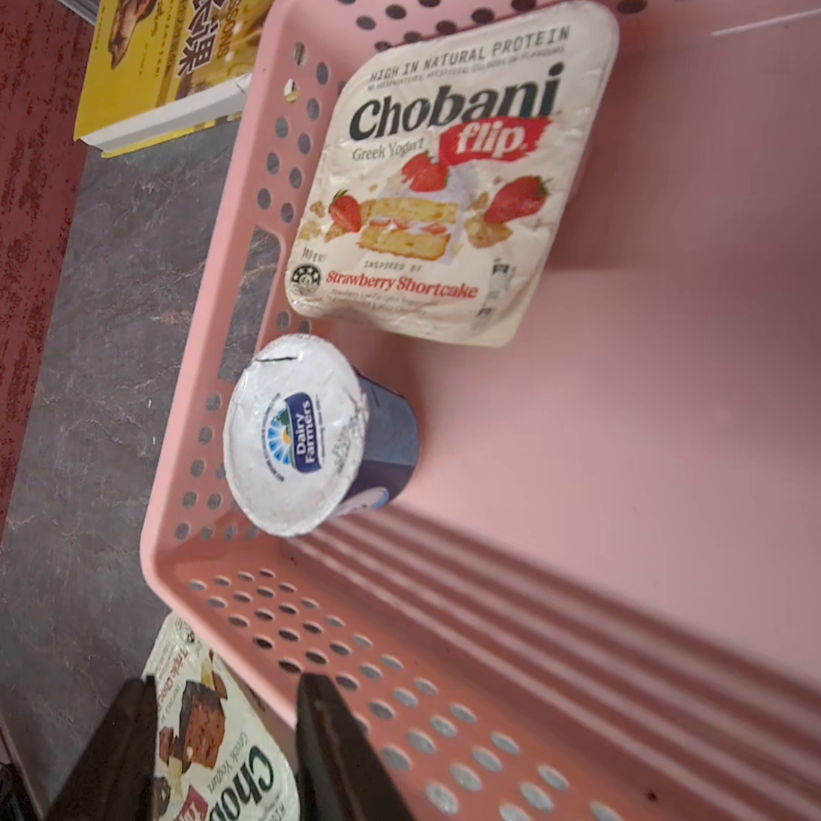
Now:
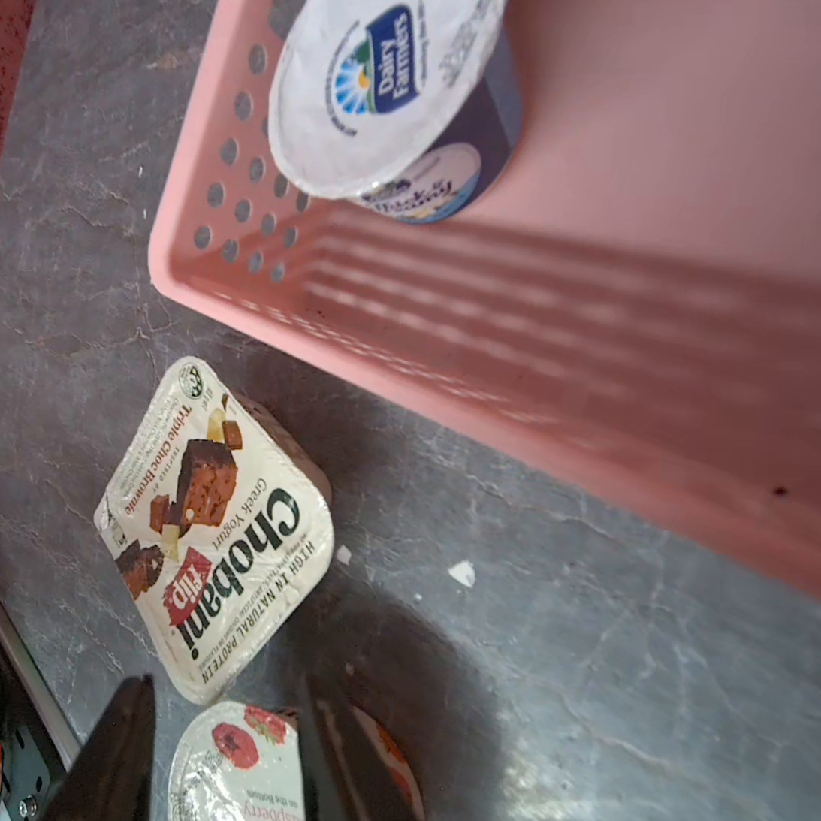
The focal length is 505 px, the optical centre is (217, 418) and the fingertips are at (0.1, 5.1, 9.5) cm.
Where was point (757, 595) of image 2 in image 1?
out of view
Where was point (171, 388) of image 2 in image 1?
[170, 633]
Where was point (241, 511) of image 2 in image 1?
[230, 758]
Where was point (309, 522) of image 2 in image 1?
[281, 785]
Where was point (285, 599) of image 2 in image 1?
out of view
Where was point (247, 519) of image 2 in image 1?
[234, 768]
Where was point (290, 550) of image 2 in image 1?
[267, 807]
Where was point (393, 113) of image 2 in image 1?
[306, 474]
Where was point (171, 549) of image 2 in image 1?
[176, 783]
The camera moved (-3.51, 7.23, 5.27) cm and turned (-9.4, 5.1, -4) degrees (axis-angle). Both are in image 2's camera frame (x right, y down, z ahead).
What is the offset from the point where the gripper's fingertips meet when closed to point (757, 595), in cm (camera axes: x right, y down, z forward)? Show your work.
In image 1: out of view, so can't triangulate
Estimated depth ≈ 13.6 cm
Right of the camera ≈ 14.6 cm
Down from the camera ≈ 4.5 cm
From the fingertips = (right, down, depth) - fingertips = (14.6, 4.5, 13.6) - (0.1, 5.1, 9.5) = (14.5, -0.6, 4.1) cm
Between the fingers? no
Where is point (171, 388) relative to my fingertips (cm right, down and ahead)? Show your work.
In image 1: (170, 633)
Lens distortion: small, but non-square pixels can throw off triangulation
Estimated depth ≈ 23.2 cm
Right of the camera = (x - centre x) · depth / focal length = (171 - 217) · 23.2 / 505 = -2.1 cm
Down from the camera = (y - centre y) · depth / focal length = (388 - 418) · 23.2 / 505 = -1.4 cm
From the fingertips = (right, down, depth) - fingertips = (-2.1, -1.4, 23.2) - (0.1, 5.1, 9.5) = (-2.2, -6.5, 13.7) cm
Between the fingers? no
